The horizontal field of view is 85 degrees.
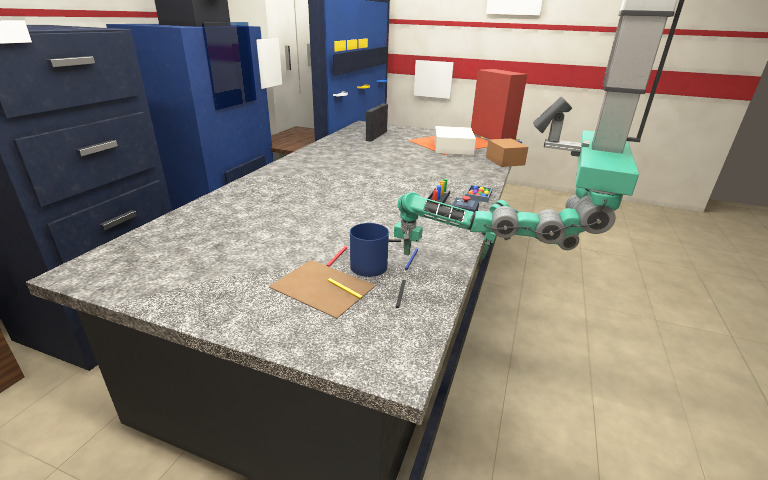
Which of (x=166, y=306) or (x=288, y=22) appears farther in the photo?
(x=288, y=22)

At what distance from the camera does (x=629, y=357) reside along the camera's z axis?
8.430 ft

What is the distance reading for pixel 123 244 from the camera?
6.257 feet

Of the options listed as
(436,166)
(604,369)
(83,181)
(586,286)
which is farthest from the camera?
(586,286)

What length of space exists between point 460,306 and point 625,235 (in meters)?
3.21

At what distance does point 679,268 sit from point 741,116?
74.04 inches

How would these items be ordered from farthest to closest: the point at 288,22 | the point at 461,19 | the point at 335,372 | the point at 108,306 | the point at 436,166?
the point at 461,19, the point at 288,22, the point at 436,166, the point at 108,306, the point at 335,372

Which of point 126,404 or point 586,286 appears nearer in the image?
point 126,404

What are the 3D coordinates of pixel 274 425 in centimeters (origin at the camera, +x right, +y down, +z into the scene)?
(-41.2, 69.9, 158.1)

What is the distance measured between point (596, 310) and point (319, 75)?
2783 millimetres

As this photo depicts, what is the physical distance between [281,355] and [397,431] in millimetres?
638

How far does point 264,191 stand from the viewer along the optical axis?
2519 millimetres

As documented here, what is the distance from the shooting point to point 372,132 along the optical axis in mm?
3568

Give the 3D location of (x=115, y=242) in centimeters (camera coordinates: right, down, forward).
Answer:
(-122.9, 1.1, 192.1)

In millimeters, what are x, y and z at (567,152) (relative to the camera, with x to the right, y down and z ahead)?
(2112, -1007, 4831)

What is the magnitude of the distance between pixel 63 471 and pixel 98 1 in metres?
3.57

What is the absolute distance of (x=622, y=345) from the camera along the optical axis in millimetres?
2663

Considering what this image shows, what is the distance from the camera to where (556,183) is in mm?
5023

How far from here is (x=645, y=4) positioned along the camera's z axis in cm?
136.4

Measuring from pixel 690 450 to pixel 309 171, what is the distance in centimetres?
261.3

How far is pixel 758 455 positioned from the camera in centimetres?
200.6

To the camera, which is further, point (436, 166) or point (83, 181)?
point (436, 166)

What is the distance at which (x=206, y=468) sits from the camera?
6.133ft
